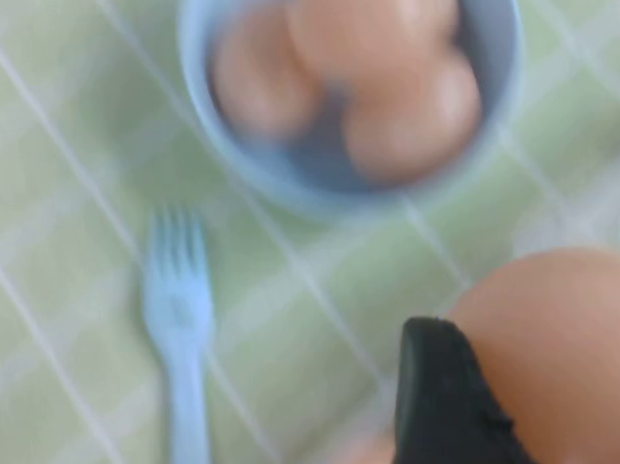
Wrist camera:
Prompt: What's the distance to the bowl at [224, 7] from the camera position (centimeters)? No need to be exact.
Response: 30

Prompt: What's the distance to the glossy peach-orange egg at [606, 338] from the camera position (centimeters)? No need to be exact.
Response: 11

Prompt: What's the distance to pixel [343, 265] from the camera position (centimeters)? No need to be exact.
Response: 32

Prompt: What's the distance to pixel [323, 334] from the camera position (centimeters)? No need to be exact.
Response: 31

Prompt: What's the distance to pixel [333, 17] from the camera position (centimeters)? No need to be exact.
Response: 27

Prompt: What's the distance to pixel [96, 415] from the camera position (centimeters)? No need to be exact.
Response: 31

